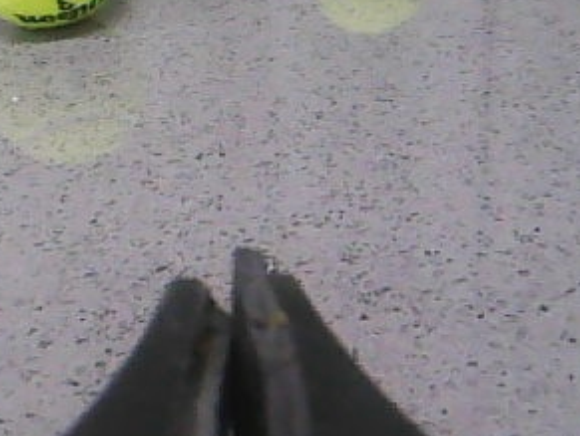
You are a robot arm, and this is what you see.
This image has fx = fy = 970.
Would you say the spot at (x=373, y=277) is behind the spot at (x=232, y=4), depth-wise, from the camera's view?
no
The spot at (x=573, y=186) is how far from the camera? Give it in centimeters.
28.3
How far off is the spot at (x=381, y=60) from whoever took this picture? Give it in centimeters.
36.4
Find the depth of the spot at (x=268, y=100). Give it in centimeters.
34.5
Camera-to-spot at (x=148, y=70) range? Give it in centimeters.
37.3
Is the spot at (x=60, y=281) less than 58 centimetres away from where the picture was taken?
yes
